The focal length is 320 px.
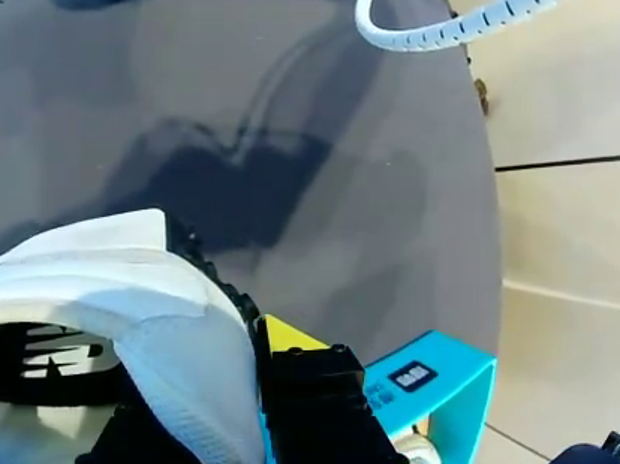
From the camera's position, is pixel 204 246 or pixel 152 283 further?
pixel 204 246

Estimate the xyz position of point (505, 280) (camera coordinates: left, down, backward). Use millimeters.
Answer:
(-1149, 307, -1576)

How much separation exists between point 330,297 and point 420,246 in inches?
6.51

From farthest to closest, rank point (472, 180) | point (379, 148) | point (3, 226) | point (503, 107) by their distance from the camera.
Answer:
point (503, 107) > point (472, 180) > point (379, 148) > point (3, 226)

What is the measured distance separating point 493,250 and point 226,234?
20.29 inches

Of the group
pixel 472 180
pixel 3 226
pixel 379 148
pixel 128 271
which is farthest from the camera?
pixel 472 180

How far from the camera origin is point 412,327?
48.1cm

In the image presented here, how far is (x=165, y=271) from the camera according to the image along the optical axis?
7.7 cm

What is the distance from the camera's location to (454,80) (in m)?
0.491

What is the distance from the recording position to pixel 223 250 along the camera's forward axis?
0.349 meters

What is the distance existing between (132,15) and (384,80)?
1.179 feet

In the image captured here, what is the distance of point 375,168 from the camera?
1.388 feet

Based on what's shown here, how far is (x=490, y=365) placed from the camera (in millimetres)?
386

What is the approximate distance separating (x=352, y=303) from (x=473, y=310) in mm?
302

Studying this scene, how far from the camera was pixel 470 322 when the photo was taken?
1.815ft

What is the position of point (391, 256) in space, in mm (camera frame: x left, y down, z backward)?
(-118, 37, -446)

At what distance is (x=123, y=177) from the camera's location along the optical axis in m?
0.295

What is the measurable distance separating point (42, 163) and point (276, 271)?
1.002 feet

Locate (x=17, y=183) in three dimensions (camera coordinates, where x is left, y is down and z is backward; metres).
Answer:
(0.325, -0.046, -0.240)

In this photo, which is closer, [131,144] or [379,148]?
[131,144]

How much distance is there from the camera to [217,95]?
0.329 m

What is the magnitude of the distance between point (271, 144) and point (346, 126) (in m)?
0.109

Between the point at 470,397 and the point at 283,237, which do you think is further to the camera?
the point at 470,397
